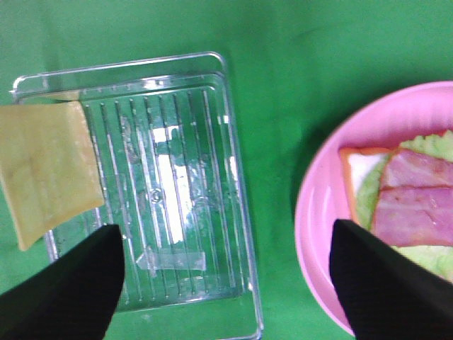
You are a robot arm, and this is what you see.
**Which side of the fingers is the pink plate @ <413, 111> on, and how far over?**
Should be 144 millimetres right.

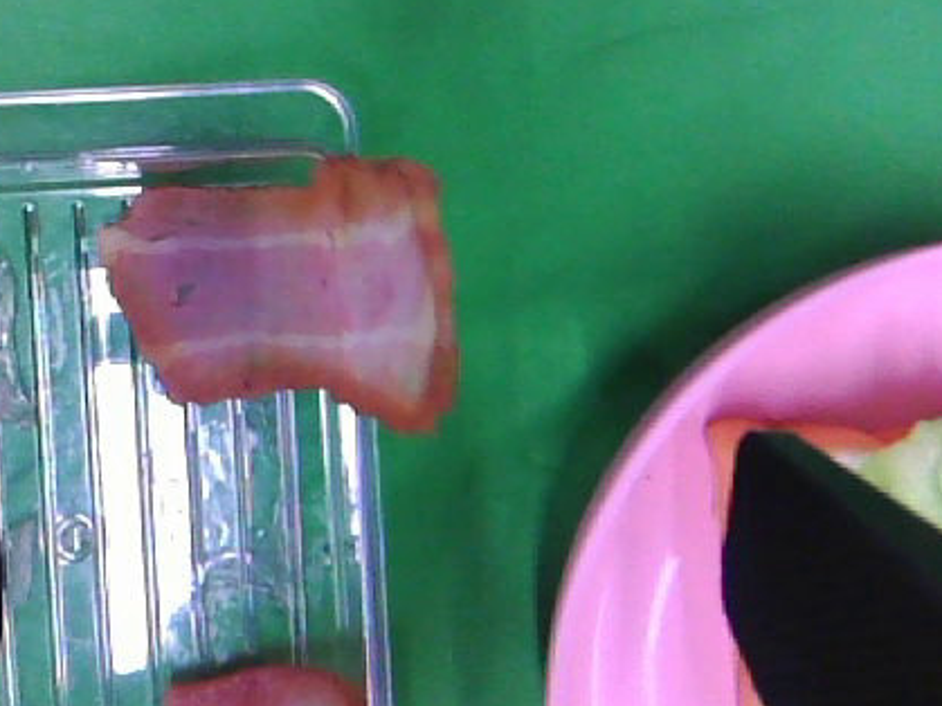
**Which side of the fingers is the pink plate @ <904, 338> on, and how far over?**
Should be 127 millimetres right.

